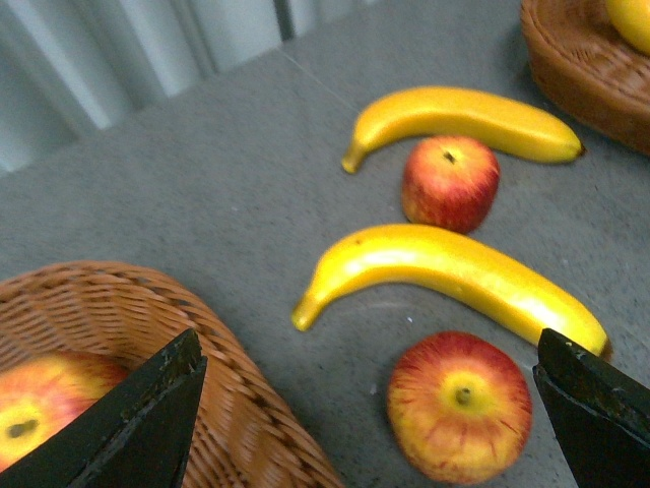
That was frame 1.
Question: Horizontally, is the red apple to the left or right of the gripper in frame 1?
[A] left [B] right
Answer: A

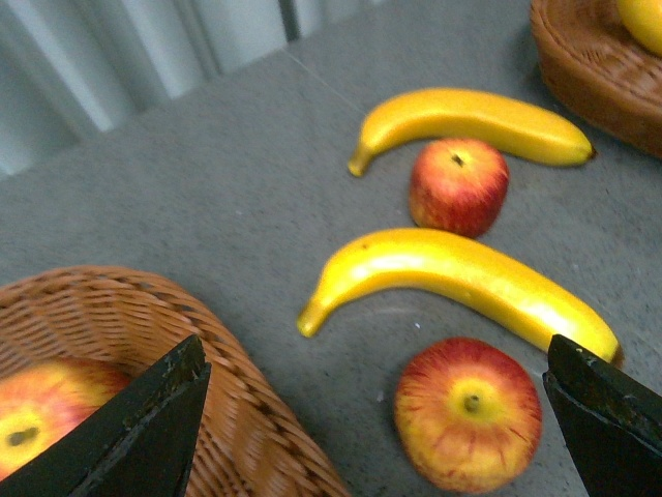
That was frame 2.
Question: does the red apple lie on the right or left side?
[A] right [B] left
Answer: B

